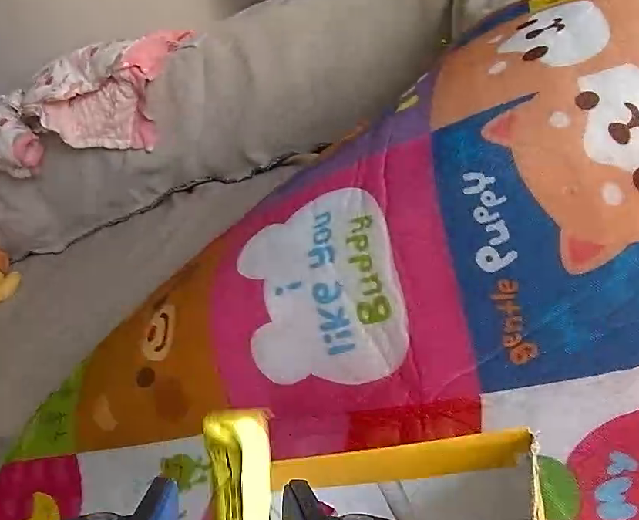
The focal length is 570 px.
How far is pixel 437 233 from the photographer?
1.211ft

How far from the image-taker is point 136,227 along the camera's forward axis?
3.769ft

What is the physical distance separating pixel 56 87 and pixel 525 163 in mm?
1045

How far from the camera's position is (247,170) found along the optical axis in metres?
1.11

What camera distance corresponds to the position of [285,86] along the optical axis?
0.99 m

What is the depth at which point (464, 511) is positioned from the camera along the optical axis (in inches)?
10.76

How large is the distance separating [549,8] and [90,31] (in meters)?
1.14

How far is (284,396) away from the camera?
42.0 centimetres

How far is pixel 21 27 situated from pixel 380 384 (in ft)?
4.56

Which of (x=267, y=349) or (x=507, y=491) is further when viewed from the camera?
(x=267, y=349)

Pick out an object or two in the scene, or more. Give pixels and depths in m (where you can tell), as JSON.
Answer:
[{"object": "packet", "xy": [240, 454]}, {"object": "box", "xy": [412, 511]}, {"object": "grey sofa", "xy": [169, 152], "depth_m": 1.120}]

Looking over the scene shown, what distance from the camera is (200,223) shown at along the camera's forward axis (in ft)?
3.34

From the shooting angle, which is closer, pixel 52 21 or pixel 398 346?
pixel 398 346

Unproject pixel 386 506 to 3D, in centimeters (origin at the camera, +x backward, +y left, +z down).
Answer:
(-28.7, -3.9, 12.9)

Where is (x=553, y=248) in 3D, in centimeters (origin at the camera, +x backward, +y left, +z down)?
(-33.5, -14.3, -1.2)

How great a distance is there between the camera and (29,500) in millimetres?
532

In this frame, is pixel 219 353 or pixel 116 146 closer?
pixel 219 353

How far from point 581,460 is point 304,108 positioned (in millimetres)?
814
